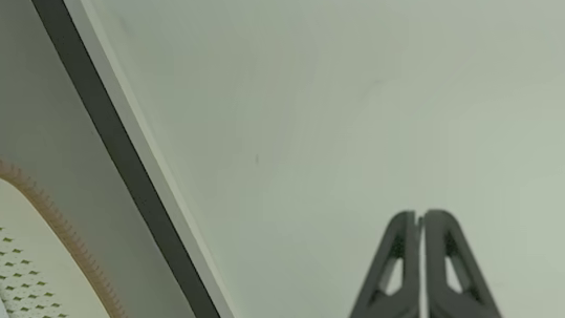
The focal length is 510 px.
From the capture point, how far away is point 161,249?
0.83m

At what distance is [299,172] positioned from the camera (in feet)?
2.31

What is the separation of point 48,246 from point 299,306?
423mm

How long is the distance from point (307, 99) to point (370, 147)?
9.9cm

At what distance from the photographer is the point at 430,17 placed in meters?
0.56

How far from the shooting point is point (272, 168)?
2.337 feet

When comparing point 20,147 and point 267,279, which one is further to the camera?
point 267,279

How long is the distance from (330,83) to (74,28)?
12.37 inches

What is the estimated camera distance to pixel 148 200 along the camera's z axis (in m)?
0.79

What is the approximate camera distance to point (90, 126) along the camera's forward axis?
74.8 cm

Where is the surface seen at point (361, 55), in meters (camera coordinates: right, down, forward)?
(0.093, -0.122, 0.603)

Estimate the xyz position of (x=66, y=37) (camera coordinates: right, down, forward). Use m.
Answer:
(-0.254, -0.147, 0.705)

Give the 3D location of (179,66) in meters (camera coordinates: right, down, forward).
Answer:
(-0.120, -0.113, 0.684)

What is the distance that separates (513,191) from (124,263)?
53.5 centimetres

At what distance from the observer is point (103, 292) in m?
0.51

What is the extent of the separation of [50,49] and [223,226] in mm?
309

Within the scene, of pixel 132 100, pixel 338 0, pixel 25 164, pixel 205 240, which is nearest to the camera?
pixel 338 0

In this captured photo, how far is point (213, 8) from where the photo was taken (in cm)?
63.5

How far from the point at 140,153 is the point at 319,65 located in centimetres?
27.7

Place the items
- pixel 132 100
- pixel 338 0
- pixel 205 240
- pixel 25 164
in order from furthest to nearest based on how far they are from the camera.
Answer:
1. pixel 205 240
2. pixel 132 100
3. pixel 25 164
4. pixel 338 0

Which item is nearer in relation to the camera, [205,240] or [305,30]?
[305,30]

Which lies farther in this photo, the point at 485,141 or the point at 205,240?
the point at 205,240

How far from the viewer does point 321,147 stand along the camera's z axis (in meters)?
0.67
